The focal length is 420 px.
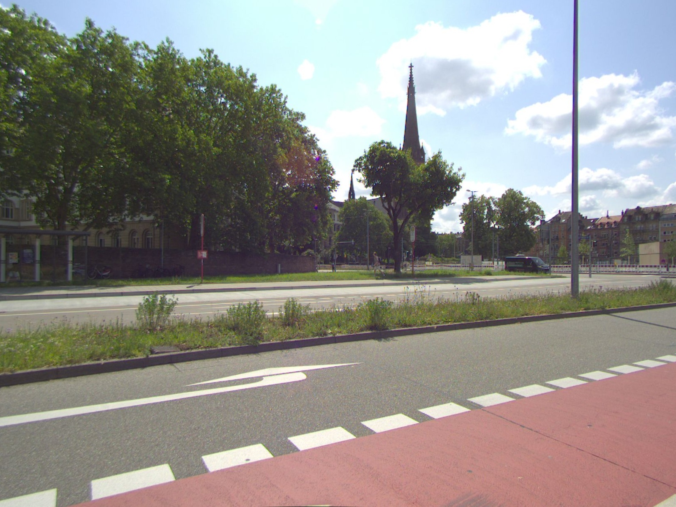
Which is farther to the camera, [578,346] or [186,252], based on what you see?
[186,252]

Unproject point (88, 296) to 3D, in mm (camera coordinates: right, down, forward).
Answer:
(-9713, 1606, 15635)

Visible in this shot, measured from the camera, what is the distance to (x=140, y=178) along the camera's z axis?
84.1 feet

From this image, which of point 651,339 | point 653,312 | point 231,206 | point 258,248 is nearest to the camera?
point 651,339

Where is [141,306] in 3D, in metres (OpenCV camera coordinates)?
(-3.29, 0.84, 6.76)

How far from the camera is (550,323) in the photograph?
30.6 feet

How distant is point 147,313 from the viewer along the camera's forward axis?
6.98 meters

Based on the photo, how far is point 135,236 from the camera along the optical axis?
50475mm

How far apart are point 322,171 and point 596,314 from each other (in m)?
38.5

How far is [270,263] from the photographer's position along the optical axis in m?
48.1

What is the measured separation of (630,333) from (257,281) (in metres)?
16.5

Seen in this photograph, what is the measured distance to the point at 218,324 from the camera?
7399 millimetres

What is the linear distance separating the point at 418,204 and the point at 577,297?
24114 mm

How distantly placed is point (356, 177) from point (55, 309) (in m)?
27.9

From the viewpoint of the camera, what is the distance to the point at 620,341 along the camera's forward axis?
7.69 m

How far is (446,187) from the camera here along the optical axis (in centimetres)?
3430

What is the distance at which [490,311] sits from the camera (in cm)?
1003

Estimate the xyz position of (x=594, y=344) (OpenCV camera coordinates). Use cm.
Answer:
(435, 149, 733)

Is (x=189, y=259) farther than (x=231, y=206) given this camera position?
No

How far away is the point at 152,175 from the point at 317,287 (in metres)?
13.6

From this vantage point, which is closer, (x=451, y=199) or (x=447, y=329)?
(x=447, y=329)

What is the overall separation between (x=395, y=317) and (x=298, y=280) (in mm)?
14720

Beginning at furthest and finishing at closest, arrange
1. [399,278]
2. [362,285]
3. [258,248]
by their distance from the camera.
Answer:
[258,248] > [399,278] > [362,285]
